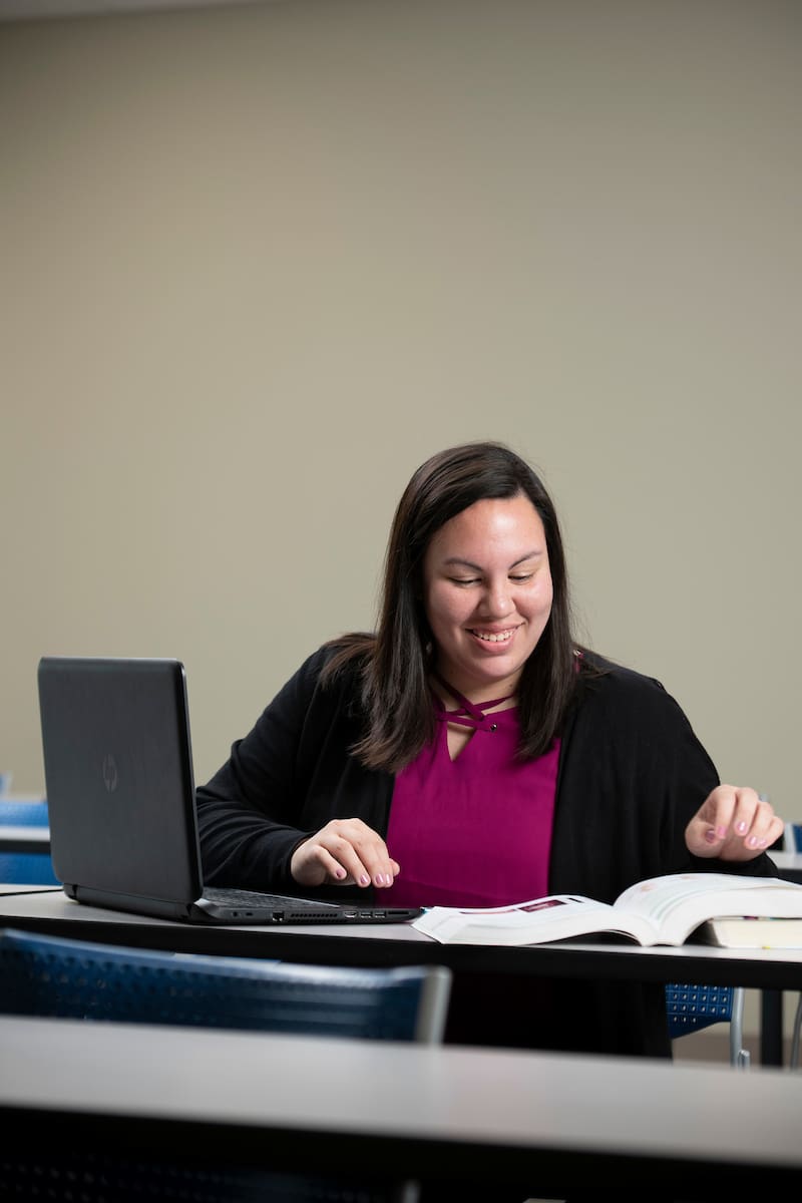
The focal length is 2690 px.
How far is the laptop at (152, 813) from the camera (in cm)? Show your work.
Edge pixels: (42, 659), (417, 914)
Physical size ≈ 42.0 cm
Apparent size = √((417 − 42)² + (914 − 659)²) = 453 px
Depth = focal length × physical size ÷ apparent size = 2690 × 42.0 ÷ 453 = 249.4 cm
